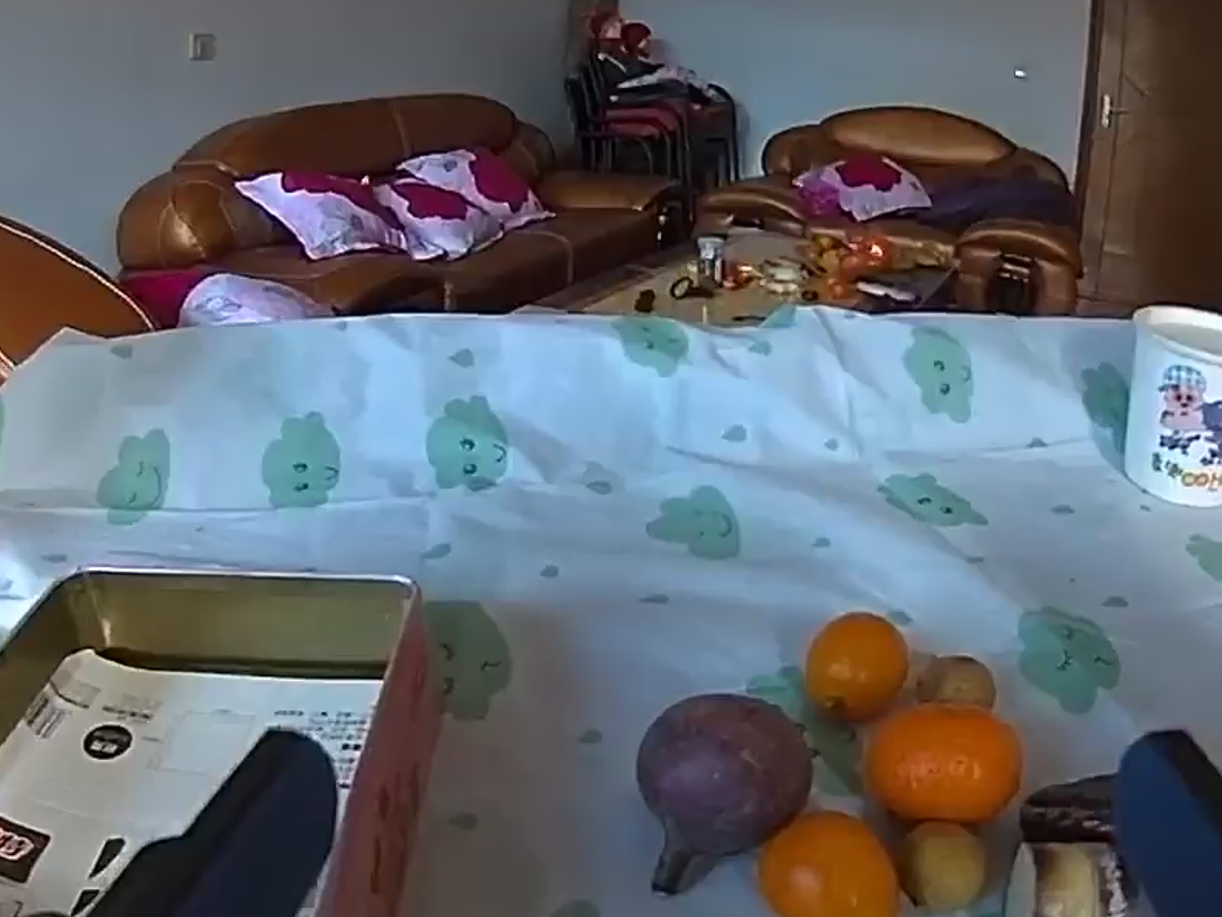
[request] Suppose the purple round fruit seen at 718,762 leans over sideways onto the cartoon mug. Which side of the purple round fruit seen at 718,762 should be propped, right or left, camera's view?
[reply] right
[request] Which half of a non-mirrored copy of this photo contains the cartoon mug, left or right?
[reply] right
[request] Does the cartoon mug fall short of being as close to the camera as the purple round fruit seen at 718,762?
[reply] yes
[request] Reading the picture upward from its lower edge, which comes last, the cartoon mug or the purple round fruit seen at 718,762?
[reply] the cartoon mug
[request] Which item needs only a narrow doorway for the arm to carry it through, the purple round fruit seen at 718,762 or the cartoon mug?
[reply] the purple round fruit
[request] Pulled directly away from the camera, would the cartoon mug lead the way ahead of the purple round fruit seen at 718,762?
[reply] yes
